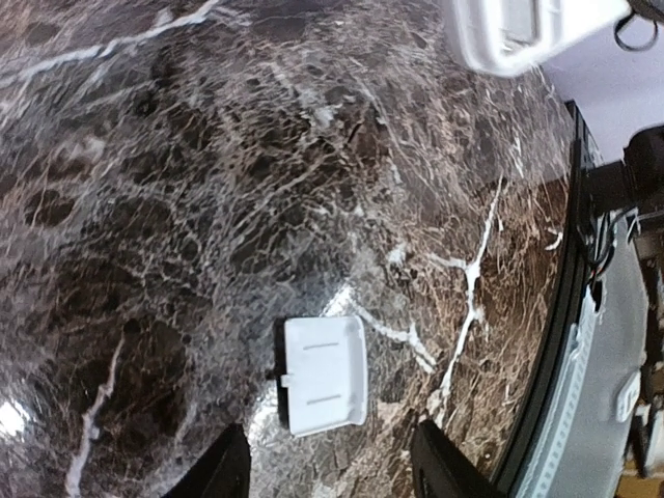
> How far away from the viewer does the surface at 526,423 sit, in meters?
0.231 m
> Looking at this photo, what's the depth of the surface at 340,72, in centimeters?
18.4 cm
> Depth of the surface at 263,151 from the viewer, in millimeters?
151 mm
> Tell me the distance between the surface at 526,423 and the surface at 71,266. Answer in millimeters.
313 mm
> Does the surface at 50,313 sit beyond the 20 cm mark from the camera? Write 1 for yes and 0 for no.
0
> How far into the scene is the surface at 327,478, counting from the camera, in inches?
5.5 in
